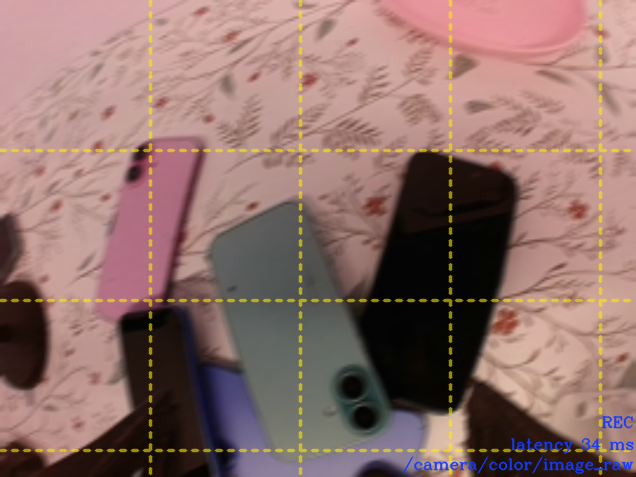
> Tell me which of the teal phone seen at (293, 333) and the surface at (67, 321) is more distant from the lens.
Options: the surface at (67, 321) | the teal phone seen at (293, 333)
the surface at (67, 321)
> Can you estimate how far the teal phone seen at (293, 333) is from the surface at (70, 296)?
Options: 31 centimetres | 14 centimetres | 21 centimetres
21 centimetres
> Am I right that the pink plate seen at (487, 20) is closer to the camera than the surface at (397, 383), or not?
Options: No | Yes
No
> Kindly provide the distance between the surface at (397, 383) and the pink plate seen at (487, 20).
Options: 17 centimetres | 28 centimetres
28 centimetres
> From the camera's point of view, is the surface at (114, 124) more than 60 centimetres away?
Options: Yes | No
No
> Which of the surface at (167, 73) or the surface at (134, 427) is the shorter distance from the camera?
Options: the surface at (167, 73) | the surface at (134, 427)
the surface at (134, 427)
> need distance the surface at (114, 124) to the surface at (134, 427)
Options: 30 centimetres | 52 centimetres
30 centimetres
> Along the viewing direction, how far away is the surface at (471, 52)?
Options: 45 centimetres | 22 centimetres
22 centimetres
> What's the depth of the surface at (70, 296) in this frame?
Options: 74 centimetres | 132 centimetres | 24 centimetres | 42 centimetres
24 centimetres
